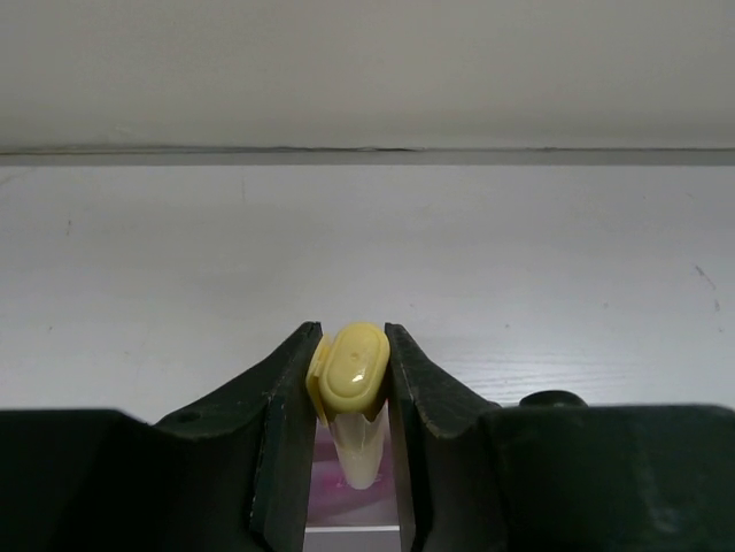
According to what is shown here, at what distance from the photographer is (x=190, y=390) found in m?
0.32

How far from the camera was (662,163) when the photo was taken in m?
0.43

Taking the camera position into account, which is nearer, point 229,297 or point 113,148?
point 229,297

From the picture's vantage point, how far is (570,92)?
1.284ft

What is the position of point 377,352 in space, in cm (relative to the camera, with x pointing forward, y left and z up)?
(11.7, -0.2, -1.8)

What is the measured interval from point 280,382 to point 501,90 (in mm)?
372

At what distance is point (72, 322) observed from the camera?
0.34m

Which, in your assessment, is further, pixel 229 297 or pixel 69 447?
pixel 229 297

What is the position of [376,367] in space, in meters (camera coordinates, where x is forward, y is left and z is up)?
(0.115, -0.001, -0.022)

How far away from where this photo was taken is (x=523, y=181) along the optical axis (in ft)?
1.37

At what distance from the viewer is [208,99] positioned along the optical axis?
38.7 centimetres

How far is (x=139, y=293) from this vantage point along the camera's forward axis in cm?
35.3

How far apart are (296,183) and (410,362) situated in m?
0.33

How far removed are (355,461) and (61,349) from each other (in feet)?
0.96

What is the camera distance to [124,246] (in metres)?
0.37

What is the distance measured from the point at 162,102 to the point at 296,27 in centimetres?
14.4

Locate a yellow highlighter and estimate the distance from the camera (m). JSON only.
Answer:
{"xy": [351, 380], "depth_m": 0.111}

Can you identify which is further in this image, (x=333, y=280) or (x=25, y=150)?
(x=25, y=150)
